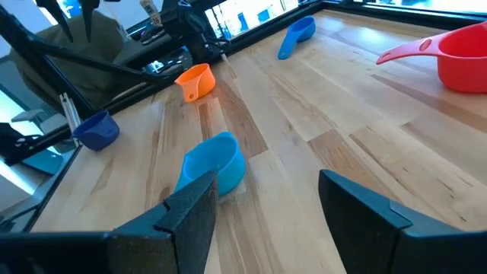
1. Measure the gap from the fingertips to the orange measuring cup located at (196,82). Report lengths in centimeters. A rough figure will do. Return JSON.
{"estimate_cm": 42}
